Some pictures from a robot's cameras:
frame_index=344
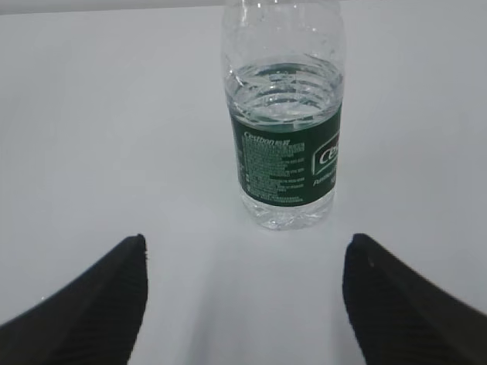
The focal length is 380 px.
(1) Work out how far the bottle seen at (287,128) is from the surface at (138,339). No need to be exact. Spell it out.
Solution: Thirteen centimetres
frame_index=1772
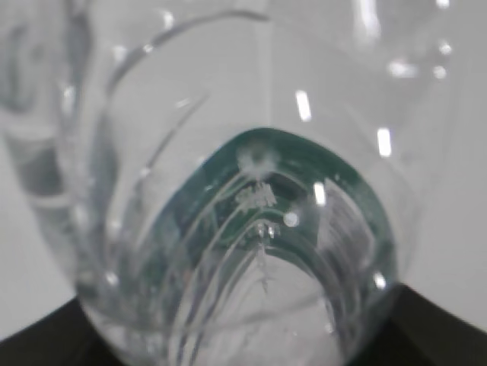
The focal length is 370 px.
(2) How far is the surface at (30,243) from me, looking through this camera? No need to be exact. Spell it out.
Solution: Thirty-three centimetres
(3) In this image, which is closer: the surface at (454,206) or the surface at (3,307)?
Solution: The surface at (454,206)
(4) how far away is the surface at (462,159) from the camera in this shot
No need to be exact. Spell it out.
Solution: Twenty-four centimetres
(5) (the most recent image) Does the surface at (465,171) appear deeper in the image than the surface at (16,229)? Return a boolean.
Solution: False
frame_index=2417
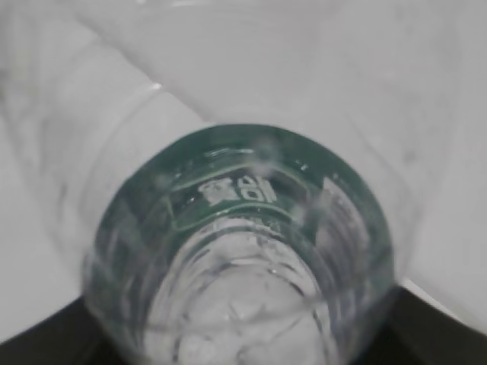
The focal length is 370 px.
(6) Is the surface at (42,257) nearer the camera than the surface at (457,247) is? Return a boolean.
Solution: True
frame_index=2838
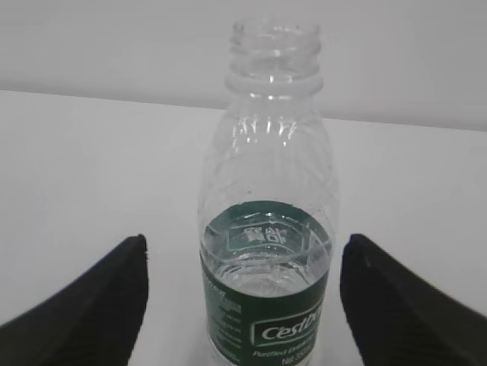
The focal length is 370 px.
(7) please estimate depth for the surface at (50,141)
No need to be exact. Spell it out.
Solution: Forty-one centimetres
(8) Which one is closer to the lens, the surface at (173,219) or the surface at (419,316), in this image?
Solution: The surface at (419,316)
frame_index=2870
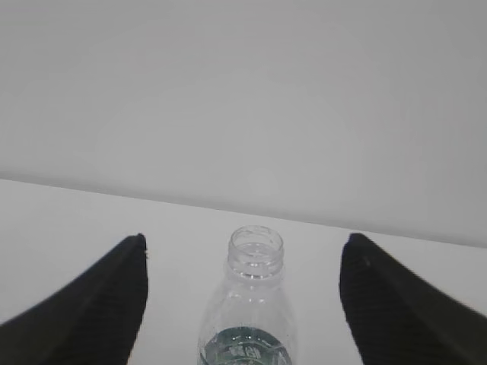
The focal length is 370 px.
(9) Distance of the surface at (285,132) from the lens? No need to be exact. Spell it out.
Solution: Forty-nine centimetres
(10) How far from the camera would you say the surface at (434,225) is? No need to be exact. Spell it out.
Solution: Fifty-one centimetres
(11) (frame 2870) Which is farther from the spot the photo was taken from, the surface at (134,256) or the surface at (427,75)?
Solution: The surface at (427,75)
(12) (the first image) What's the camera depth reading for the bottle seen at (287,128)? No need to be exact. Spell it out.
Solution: Eighteen centimetres
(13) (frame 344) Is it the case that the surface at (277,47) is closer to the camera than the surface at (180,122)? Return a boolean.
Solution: True
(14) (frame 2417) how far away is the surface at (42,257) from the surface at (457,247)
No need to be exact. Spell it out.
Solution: Forty-one centimetres
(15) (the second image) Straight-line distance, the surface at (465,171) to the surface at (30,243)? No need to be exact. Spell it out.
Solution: Thirty-five centimetres
